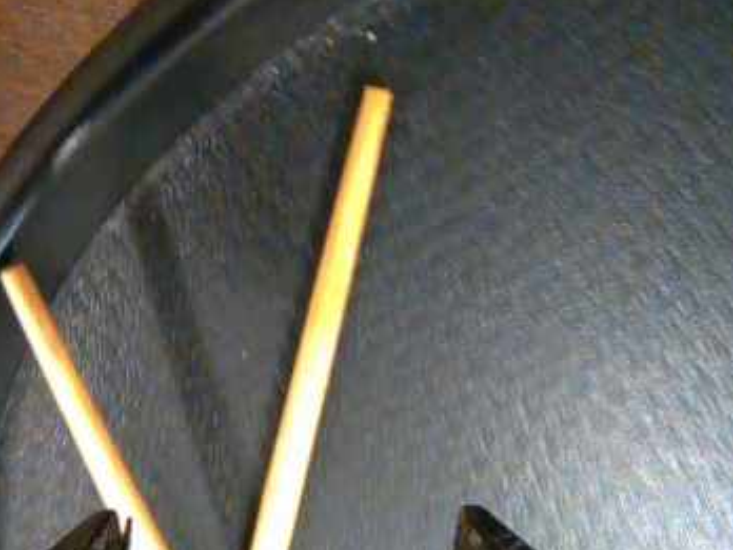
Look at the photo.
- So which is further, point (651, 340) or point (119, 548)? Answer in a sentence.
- That would be point (651, 340).
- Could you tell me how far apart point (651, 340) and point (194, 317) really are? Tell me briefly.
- Around 8.6cm.
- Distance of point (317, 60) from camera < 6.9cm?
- No.
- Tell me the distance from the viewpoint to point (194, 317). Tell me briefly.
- About 13.0cm from the camera.
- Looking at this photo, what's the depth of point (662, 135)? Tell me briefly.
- Around 12.4cm.
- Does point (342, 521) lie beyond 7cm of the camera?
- Yes.
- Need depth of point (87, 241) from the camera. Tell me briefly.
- About 12.5cm from the camera.
